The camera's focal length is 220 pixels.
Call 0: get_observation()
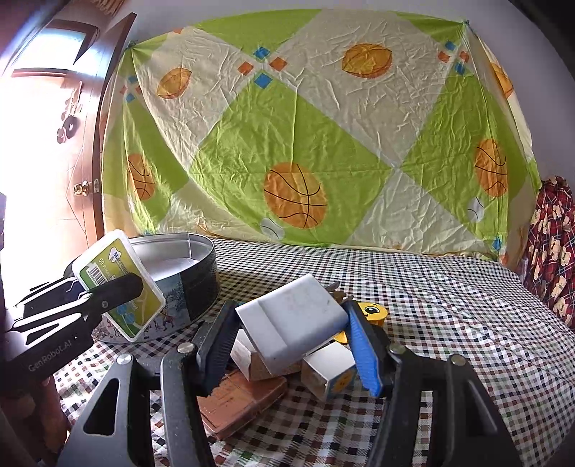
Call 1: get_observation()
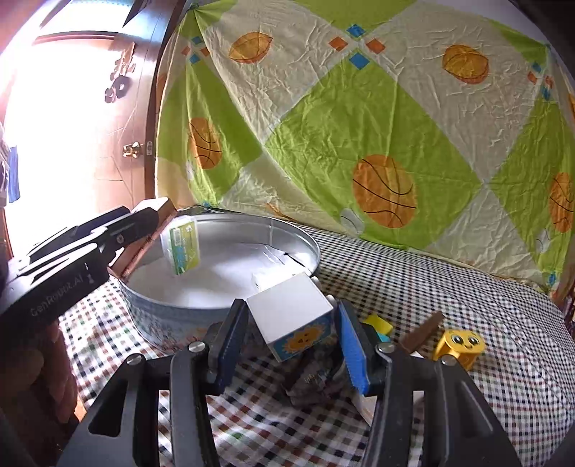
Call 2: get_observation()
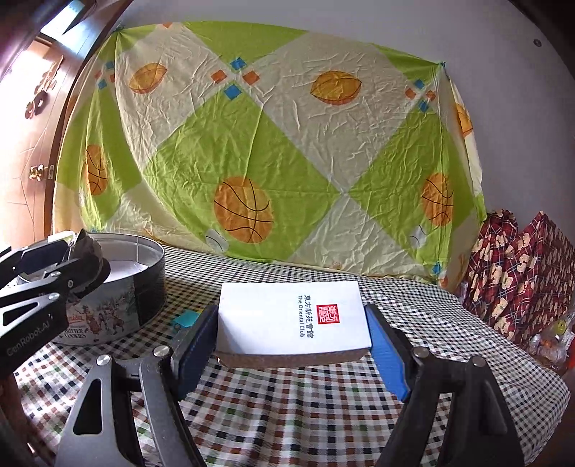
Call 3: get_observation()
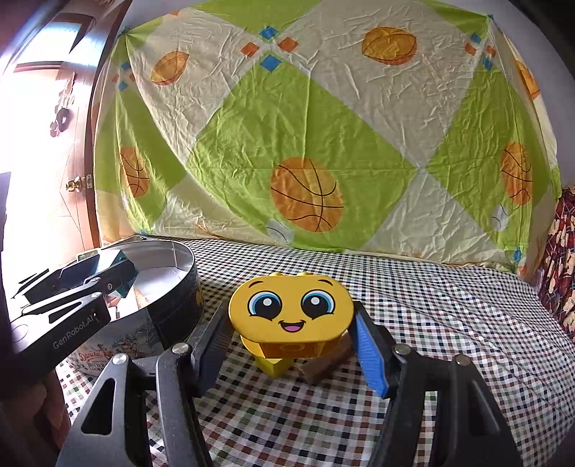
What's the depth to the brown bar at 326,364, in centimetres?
Depth: 17.8 cm.

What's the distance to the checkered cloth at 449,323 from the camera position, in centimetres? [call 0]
That's 22.7 cm.

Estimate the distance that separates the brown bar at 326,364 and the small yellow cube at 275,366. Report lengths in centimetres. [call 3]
Close to 4.5 cm.

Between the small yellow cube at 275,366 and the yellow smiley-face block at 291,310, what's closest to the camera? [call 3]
The yellow smiley-face block is closest.

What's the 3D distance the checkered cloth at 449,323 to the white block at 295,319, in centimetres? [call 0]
About 25.4 cm, straight-line.

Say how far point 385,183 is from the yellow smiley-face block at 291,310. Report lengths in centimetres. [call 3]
About 39.1 cm apart.

